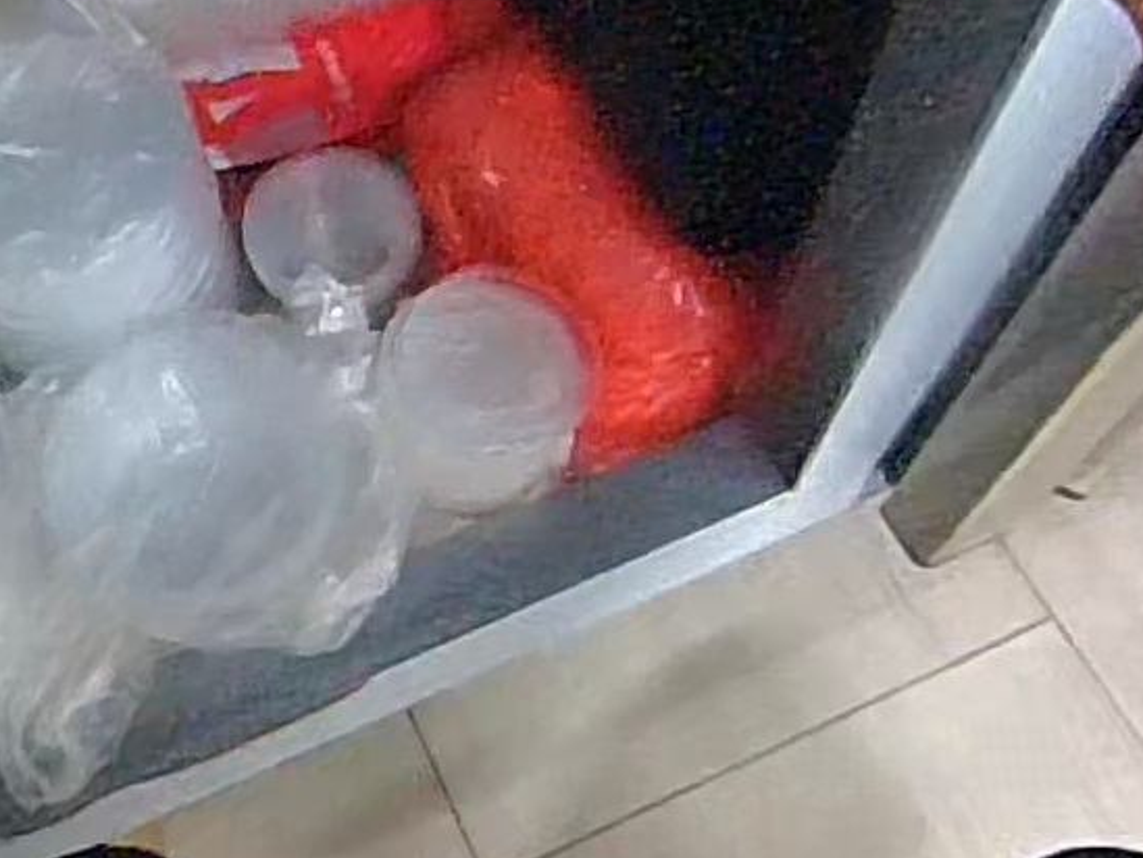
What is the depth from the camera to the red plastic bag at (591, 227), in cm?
71.8
